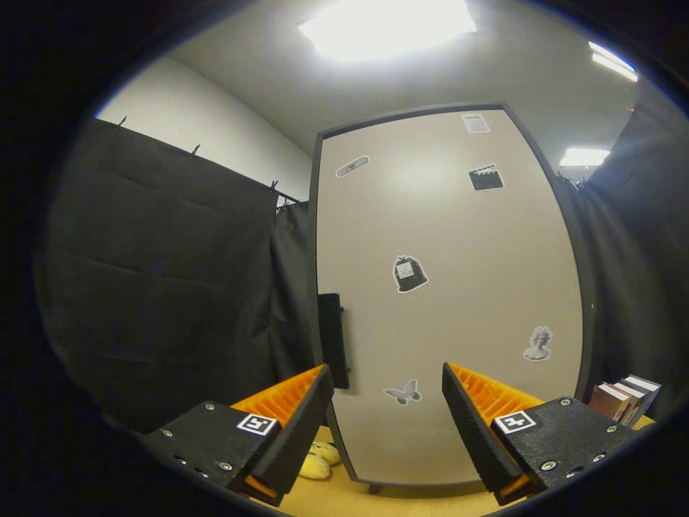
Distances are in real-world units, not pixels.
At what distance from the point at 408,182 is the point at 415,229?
0.085 m

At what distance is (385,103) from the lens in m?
1.925

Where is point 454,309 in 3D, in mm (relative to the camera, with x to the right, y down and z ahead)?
(133, 72, 251)

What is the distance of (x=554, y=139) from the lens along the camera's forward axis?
160.2 centimetres

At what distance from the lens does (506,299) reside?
0.222m

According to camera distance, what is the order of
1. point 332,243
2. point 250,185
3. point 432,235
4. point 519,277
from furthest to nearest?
point 250,185
point 332,243
point 432,235
point 519,277

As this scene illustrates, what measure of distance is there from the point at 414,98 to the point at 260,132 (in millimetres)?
1706

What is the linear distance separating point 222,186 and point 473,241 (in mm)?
1435

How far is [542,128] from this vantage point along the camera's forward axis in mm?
1534

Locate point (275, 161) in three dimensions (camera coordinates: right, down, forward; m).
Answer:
(-0.812, -1.218, 2.299)

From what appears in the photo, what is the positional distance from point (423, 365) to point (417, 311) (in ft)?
0.273

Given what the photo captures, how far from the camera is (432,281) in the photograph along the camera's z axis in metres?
0.269

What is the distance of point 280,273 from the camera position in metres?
1.363

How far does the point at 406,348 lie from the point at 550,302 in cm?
19.9

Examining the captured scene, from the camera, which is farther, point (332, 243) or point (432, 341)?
point (332, 243)

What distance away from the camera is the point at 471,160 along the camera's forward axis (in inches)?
10.77

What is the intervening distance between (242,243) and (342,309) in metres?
1.185

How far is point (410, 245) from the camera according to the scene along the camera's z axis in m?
0.292

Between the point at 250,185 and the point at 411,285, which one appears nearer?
the point at 411,285

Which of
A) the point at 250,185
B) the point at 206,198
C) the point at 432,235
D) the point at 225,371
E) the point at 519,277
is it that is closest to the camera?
the point at 519,277

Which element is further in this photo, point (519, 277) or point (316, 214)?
point (316, 214)

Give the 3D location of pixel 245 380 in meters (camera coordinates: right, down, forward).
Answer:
(-0.558, 0.707, 0.981)

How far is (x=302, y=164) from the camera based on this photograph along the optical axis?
276.3cm
